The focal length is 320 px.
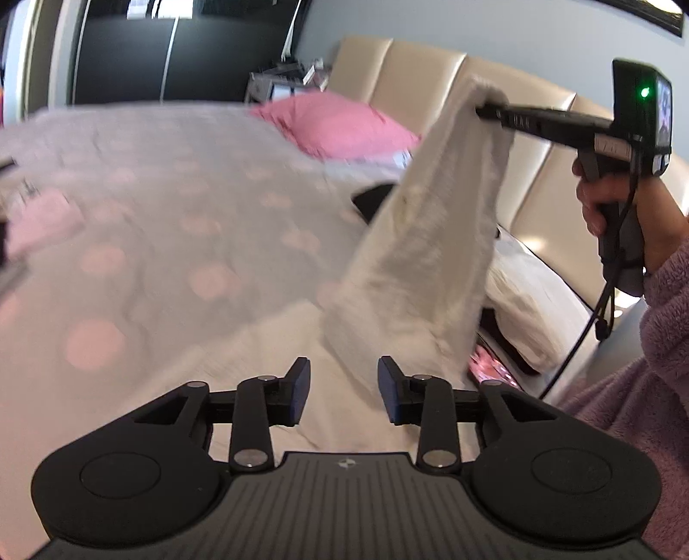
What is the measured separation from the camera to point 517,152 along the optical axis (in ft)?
2.909

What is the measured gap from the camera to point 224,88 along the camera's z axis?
201.5cm

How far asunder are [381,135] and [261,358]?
96.1cm

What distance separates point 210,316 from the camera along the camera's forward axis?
0.347m

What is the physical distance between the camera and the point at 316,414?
296 mm

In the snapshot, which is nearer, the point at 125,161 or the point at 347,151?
the point at 125,161

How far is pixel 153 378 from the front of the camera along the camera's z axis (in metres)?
0.262

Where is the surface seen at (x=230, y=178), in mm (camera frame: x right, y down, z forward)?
(-260, -245, 658)

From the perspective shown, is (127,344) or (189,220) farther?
(189,220)

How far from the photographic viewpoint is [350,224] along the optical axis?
639mm

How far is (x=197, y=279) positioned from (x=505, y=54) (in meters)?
1.318

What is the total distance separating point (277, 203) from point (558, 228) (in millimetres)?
819

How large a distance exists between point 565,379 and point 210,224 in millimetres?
660

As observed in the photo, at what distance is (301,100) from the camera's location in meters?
1.231

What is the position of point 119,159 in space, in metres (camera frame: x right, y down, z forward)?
(-0.558, -0.316, 0.600)

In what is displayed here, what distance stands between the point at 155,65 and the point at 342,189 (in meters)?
2.110

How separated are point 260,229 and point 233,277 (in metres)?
0.139

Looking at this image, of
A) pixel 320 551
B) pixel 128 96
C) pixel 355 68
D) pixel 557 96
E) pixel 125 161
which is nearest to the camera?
pixel 320 551

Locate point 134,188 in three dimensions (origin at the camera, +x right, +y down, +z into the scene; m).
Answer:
(-0.420, -0.197, 0.513)

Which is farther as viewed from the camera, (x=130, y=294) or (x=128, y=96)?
(x=128, y=96)

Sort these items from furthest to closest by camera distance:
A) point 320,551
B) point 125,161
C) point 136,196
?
point 125,161 → point 136,196 → point 320,551

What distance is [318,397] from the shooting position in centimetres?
31.1

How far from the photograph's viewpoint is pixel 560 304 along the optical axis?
17.90 inches
